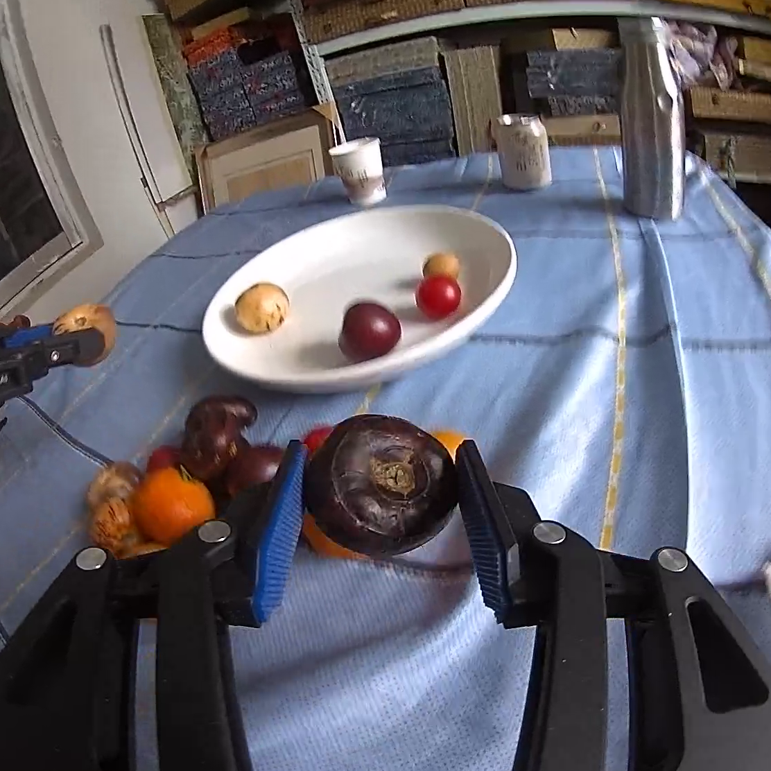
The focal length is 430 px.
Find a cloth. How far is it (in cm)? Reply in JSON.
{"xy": [668, 383], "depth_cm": 20.4}
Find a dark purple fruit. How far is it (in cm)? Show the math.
Position in the image: (379, 482)
Edges: (320, 447), (441, 528)
Size in pixels = sqrt((441 - 320)**2 + (528 - 447)**2) = 146 px
Physical size ~ 3.9 cm
Distance = focal length * physical size / size in pixels = 430 * 3.9 / 146 = 11.5 cm
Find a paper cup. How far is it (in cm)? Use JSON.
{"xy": [356, 160], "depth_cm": 54.1}
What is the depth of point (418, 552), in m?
0.178
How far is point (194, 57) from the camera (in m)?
1.381
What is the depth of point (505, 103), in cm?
122.4
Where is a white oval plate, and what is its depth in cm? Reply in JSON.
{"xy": [371, 254], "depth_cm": 41.6}
